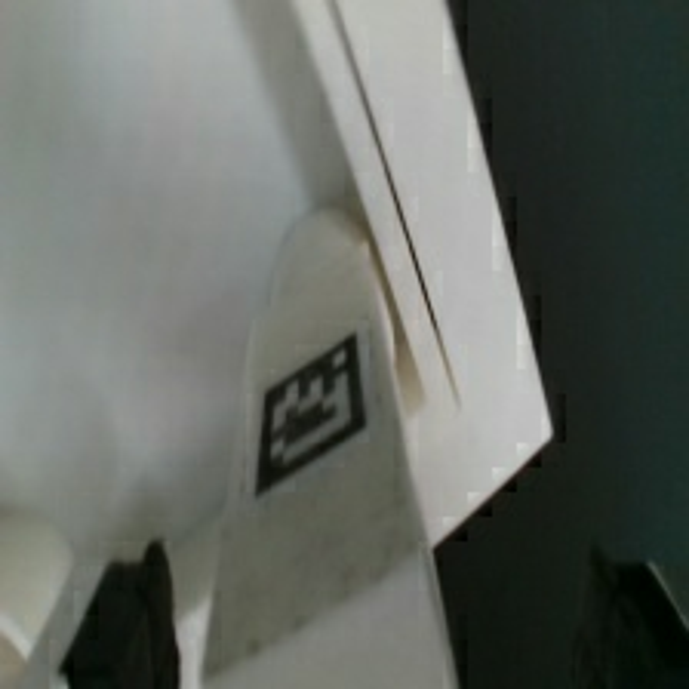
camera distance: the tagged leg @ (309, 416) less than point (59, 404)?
Yep.

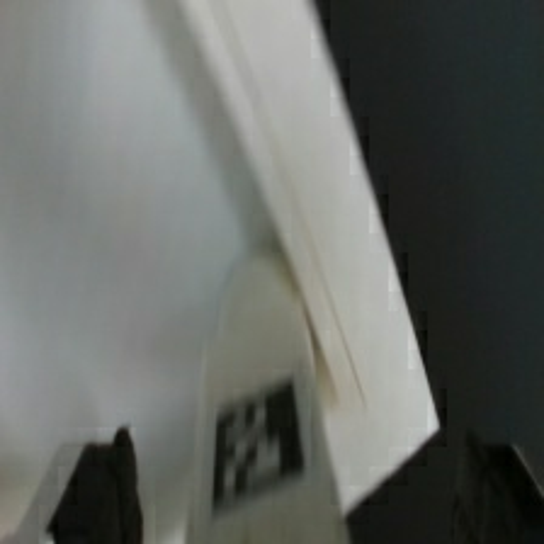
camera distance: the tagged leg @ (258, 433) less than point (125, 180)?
Yep.

